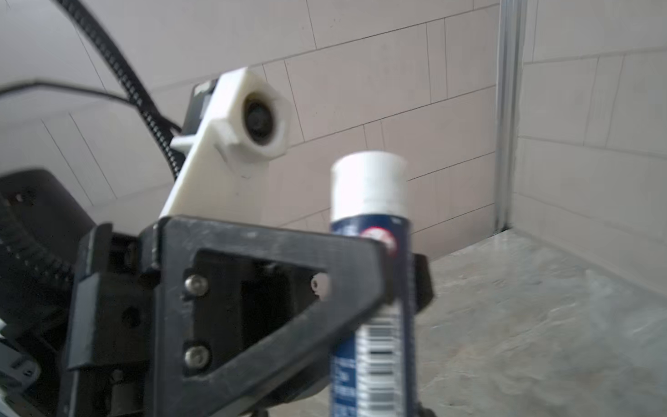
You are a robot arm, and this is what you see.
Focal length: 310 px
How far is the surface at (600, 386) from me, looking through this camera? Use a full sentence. Measured from the camera, the surface at (600, 386) is 35.7 centimetres away.
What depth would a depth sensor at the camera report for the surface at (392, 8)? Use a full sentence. The camera is separated from the surface at (392, 8) by 59.4 centimetres.
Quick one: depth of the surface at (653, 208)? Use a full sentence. The depth at the surface at (653, 208) is 47.5 centimetres.
